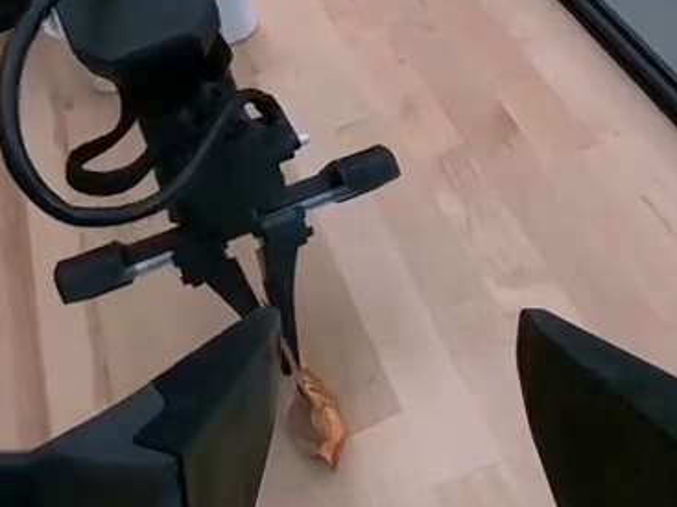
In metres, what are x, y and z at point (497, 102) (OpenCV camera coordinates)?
(0.138, -0.132, 0.517)

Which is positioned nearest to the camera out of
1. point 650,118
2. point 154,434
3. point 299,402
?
point 154,434

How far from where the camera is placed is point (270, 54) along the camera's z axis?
58.3 centimetres

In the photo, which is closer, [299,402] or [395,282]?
[299,402]

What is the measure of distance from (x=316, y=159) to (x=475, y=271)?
0.550ft

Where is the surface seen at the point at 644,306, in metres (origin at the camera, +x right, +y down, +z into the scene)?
(0.212, 0.037, 0.414)

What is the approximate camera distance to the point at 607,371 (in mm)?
79

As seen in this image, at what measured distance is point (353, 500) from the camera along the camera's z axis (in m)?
0.381

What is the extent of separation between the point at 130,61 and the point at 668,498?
0.756 feet

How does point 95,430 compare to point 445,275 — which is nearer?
point 95,430

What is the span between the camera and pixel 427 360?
41.7 centimetres

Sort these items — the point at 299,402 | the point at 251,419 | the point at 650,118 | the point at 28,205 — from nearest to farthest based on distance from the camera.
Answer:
the point at 251,419 → the point at 299,402 → the point at 650,118 → the point at 28,205

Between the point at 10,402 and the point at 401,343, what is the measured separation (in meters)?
0.289

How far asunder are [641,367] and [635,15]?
1.912m

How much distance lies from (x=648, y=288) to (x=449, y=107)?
21.9 centimetres

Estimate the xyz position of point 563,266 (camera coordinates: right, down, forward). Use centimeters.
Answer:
(16.4, 0.9, 43.6)

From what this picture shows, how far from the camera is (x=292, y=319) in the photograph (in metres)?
0.340

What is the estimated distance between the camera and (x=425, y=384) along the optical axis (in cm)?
41.0

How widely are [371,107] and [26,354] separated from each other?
347 mm

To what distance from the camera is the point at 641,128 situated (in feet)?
1.585

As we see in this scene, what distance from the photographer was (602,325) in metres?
0.412

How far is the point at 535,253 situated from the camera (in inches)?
17.49

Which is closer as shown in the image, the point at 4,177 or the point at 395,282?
the point at 395,282
